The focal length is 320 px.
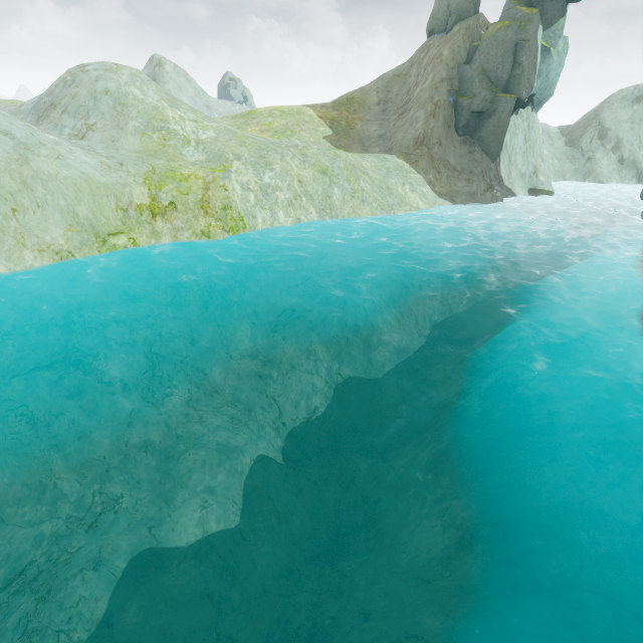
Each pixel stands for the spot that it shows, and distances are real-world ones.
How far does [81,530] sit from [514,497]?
40.9 feet

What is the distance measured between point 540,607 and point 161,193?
20.3 metres

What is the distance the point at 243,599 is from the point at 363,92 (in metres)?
43.9

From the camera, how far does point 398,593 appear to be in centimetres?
962

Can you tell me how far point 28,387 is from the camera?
10.5 metres

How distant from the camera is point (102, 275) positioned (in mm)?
13727

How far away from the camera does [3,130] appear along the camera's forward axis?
1336 centimetres

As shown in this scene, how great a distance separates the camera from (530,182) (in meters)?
34.4

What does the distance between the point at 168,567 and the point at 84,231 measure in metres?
13.6

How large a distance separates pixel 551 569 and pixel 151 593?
10.3m

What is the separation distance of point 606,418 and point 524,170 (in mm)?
35010

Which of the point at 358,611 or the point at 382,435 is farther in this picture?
the point at 382,435

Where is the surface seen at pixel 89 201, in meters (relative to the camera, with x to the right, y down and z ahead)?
(-10.48, -5.43, 14.55)

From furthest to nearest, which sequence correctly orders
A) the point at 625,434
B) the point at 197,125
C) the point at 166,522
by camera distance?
1. the point at 197,125
2. the point at 166,522
3. the point at 625,434

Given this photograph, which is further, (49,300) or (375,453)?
(375,453)

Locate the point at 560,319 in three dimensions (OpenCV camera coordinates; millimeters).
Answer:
(9828, -62, 13242)

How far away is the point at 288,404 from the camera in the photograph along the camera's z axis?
15.2 metres

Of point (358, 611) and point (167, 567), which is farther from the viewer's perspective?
point (358, 611)

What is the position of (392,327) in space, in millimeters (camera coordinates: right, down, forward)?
(4103, 320, 18625)

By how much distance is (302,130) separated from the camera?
3094 centimetres

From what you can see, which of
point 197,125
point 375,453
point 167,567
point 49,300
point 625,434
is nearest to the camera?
point 625,434

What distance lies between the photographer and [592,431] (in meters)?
8.44

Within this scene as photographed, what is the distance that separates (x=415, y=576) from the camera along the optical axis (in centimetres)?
959
